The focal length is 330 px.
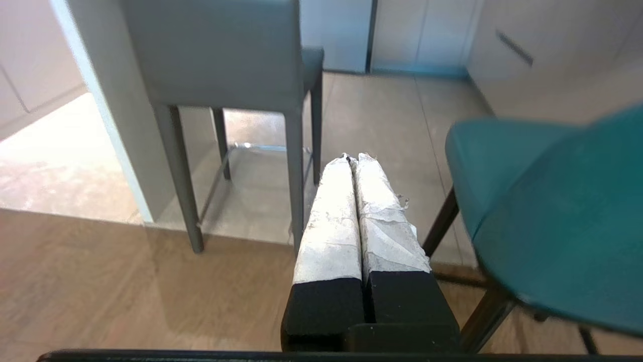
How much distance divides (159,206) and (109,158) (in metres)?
0.520

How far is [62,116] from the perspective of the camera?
1.816 m

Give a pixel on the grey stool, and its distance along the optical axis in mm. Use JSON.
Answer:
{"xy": [221, 55], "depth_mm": 701}

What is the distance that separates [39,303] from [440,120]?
1.964m

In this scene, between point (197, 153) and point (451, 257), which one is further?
point (197, 153)

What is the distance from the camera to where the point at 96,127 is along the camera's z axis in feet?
5.708

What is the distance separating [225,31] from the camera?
67.0cm

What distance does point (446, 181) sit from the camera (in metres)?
1.477

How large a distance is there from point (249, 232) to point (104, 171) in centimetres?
78.6

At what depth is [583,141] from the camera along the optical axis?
0.256 metres

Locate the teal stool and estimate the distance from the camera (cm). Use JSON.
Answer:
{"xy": [547, 211], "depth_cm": 30.3}

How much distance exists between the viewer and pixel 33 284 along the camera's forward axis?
1.000 meters

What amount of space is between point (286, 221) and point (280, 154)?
0.461 metres

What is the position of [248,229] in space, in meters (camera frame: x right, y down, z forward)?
(-0.269, 0.160, 1.203)

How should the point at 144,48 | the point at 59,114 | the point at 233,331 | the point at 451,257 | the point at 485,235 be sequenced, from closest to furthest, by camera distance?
the point at 485,235, the point at 144,48, the point at 233,331, the point at 451,257, the point at 59,114

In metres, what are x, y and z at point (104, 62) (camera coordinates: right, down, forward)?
(-0.604, -0.344, 0.901)

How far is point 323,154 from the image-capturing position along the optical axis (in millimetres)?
1623

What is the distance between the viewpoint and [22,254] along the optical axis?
1087 millimetres

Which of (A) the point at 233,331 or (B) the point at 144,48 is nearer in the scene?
(B) the point at 144,48
